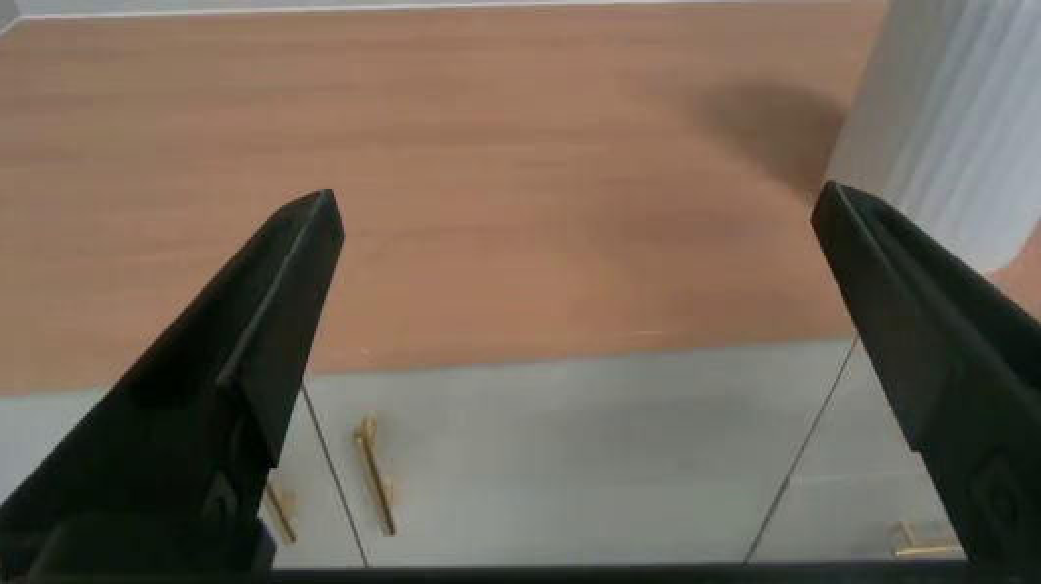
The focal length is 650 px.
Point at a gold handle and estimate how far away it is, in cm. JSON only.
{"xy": [366, 433], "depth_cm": 45.3}
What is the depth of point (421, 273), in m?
0.455
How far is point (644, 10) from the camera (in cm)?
86.7
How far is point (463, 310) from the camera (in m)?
0.429
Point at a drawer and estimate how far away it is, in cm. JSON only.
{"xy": [581, 462], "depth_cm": 53.5}
